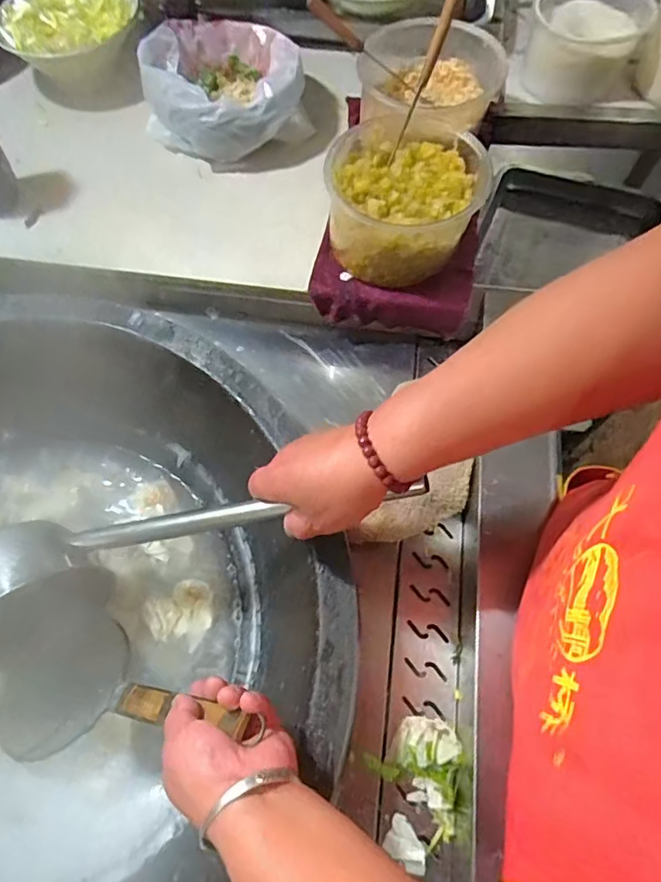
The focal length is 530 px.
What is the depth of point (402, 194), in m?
0.498
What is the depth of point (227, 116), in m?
0.590
